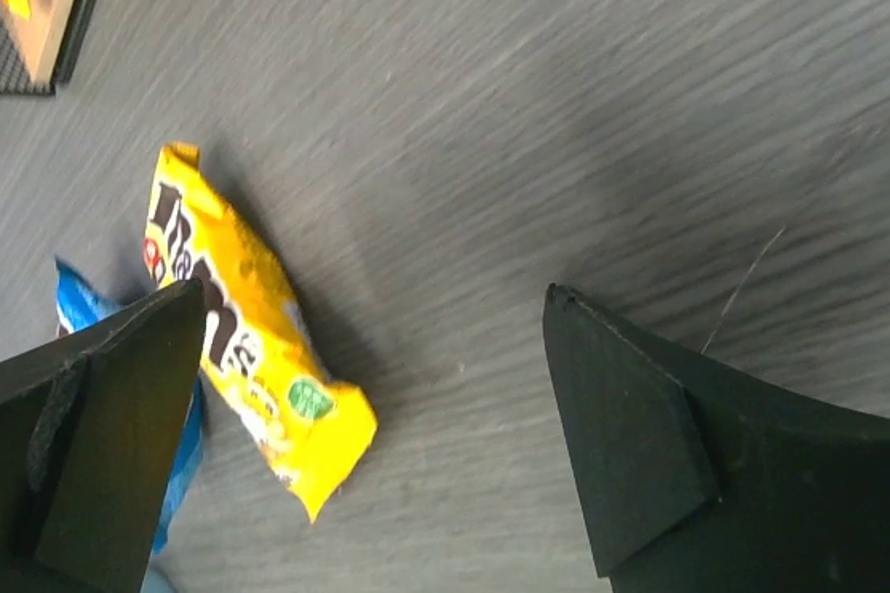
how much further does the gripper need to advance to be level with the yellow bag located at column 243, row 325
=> 0.7 in
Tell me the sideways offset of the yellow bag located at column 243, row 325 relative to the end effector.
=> Left: 1.6 in
